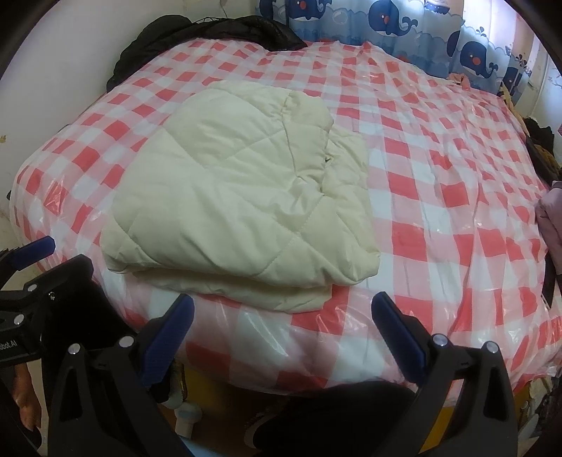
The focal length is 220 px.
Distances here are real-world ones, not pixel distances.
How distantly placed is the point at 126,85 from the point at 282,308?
2.522 ft

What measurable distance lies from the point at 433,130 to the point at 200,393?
103.9 cm

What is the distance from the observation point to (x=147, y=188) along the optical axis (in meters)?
0.157

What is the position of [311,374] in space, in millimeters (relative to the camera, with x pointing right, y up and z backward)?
(34, -154, -204)

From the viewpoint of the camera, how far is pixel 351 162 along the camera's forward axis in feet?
1.001

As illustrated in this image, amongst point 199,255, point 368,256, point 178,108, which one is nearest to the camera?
point 199,255

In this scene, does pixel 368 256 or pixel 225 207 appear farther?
pixel 368 256

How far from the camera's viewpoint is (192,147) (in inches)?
7.45

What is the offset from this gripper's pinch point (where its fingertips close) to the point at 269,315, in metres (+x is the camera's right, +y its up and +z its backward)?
(-0.014, -0.048, -0.091)

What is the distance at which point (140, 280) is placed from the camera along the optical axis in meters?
0.228

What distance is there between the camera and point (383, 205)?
31.5 cm

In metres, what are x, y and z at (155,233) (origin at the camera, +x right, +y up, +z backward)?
(-0.096, 0.001, -0.146)

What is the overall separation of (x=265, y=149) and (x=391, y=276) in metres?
0.211

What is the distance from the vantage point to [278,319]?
8.61 inches

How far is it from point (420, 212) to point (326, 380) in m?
0.288

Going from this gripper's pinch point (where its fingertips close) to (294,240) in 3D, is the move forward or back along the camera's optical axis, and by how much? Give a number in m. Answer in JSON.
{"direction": "forward", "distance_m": 0.028}

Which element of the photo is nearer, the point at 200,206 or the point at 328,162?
the point at 200,206

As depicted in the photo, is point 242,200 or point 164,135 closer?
point 242,200

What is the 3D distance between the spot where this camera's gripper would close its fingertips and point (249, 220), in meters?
0.058

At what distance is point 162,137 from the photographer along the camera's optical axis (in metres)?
0.197

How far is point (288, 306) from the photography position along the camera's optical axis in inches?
8.45

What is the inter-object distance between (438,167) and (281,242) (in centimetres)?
42.6

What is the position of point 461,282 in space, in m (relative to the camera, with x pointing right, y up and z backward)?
(0.262, -0.068, -0.230)

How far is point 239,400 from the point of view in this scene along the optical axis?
512 mm

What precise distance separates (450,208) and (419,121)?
327 millimetres

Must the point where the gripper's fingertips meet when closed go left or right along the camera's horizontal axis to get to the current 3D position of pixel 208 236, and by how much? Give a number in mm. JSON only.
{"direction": "left", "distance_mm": 52}

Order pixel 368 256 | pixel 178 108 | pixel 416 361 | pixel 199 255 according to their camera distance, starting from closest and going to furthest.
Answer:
pixel 416 361 → pixel 199 255 → pixel 368 256 → pixel 178 108
